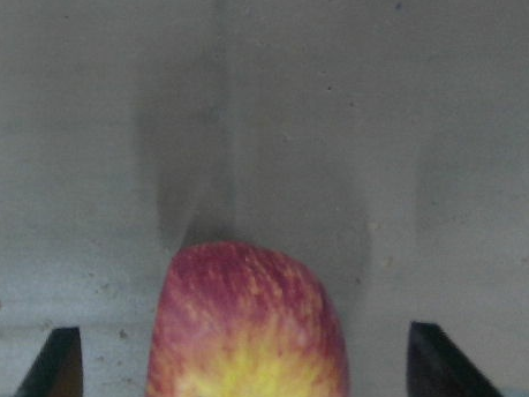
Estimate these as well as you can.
Q1. Measure how far the apple is from the gripper's fingertips.
A1. about 0.026 m

